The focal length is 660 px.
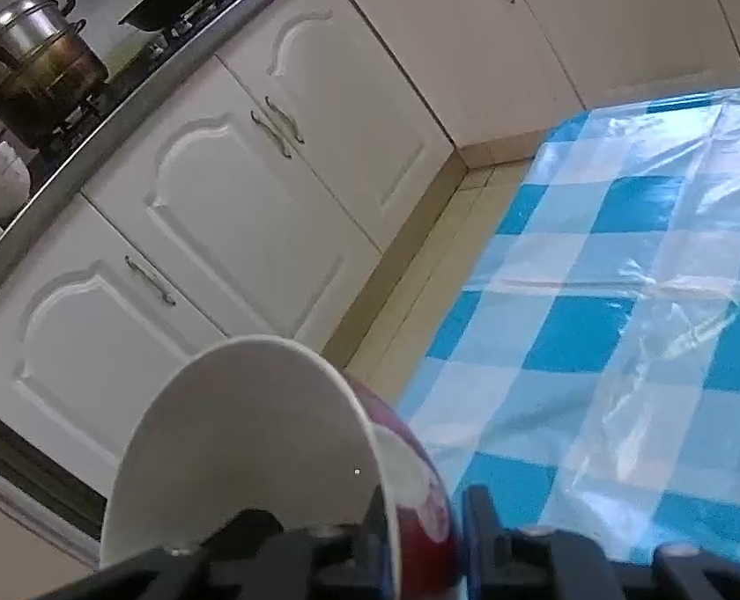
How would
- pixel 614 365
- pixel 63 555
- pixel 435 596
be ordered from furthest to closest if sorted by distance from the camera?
pixel 63 555
pixel 614 365
pixel 435 596

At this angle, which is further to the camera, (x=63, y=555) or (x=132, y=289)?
(x=132, y=289)

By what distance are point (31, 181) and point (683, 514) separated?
3.697 feet

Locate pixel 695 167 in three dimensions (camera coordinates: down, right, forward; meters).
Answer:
(-0.085, 0.196, 0.361)

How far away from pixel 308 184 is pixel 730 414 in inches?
45.16

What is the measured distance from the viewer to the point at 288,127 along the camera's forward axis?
128.3cm

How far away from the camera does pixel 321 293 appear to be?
52.88 inches

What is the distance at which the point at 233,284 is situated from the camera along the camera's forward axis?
1202 millimetres

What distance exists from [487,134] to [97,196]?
0.903 m

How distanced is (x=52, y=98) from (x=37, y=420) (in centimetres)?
60.9

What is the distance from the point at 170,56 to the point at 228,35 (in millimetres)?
136

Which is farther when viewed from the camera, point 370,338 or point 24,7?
point 370,338

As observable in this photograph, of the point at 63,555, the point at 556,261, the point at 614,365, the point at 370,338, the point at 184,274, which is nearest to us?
the point at 614,365

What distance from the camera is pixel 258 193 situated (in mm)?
1240

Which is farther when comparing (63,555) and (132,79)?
(132,79)

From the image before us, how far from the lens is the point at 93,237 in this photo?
40.23 inches

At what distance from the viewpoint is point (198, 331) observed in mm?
1152

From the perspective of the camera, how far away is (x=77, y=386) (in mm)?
999

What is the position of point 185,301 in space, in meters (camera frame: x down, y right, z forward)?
(-0.001, -0.327, 1.133)

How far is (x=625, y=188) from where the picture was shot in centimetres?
38.8

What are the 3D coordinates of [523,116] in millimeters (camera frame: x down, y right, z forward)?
(-419, 338, 1414)

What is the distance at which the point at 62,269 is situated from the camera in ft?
3.231

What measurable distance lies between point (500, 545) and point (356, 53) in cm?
143.0
